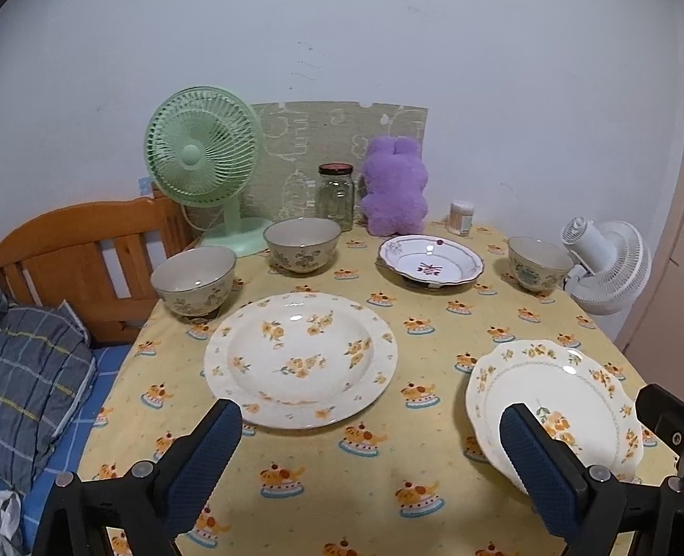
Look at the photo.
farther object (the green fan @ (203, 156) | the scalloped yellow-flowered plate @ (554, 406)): green fan
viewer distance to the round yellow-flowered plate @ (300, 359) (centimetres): 35.0
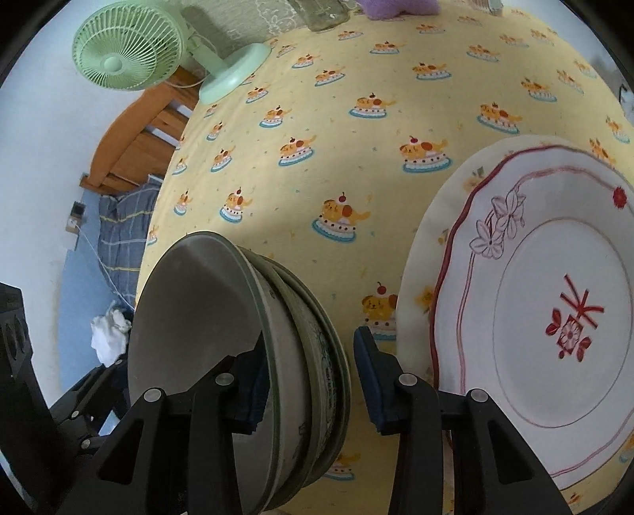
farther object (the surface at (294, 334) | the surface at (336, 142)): surface at (336, 142)
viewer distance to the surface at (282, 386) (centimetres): 6.0
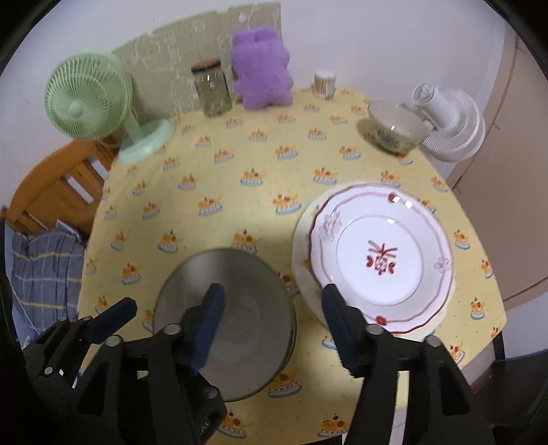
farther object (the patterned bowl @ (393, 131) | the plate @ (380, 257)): patterned bowl
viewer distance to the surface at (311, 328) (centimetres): 21.5
